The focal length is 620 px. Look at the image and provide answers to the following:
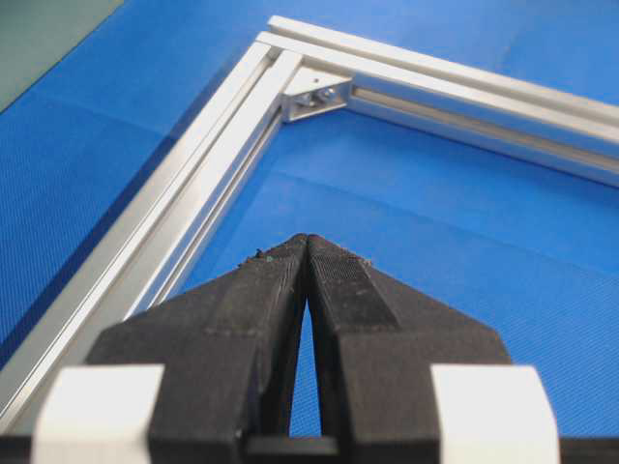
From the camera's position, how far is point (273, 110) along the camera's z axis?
1.051 feet

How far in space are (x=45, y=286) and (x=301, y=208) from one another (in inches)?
4.76

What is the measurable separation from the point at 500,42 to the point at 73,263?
0.982ft

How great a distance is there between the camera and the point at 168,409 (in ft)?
0.20

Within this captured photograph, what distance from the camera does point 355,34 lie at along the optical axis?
1.304 ft

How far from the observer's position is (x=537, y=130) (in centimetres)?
31.9

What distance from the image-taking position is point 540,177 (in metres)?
0.33

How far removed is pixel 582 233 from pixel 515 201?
3.5 cm

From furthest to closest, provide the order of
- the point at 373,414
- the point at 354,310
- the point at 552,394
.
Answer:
the point at 552,394 > the point at 354,310 > the point at 373,414

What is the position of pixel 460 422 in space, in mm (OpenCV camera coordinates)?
(16, 19, 60)

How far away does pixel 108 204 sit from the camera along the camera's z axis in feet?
0.96

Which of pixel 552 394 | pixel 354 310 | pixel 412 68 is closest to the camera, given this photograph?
pixel 354 310

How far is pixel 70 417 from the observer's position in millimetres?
61

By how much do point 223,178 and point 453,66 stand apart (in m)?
0.15

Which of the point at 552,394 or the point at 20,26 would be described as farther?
the point at 20,26

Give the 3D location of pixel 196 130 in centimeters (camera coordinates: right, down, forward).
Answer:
(-4.9, -4.6, 29.4)

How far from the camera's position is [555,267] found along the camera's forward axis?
28.7 cm

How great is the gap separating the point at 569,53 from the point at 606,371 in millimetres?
230

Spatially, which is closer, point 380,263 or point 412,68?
point 380,263

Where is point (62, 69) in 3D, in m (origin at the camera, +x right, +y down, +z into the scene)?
(-0.138, -0.093, 0.357)

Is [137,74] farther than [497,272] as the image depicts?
Yes

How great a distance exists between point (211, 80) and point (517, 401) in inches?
12.69

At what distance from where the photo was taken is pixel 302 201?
0.30 meters
